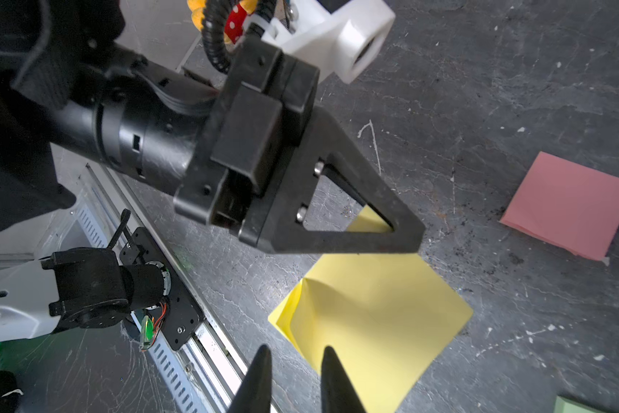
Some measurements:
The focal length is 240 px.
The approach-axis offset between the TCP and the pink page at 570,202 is 15.2 centimetres.
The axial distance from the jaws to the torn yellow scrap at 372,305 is 3.3 centimetres.
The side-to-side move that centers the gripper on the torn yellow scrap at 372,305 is 3.8 centimetres to the right.
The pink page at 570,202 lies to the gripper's right.
